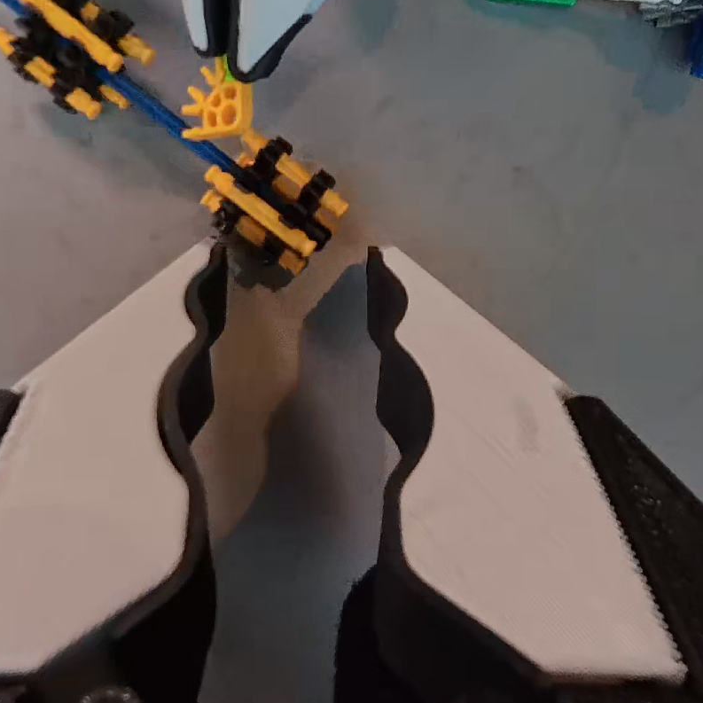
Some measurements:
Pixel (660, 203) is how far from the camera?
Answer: 7.2 in.
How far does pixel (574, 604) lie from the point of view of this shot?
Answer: 2.8 in.
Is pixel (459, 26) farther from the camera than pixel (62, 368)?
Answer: Yes.
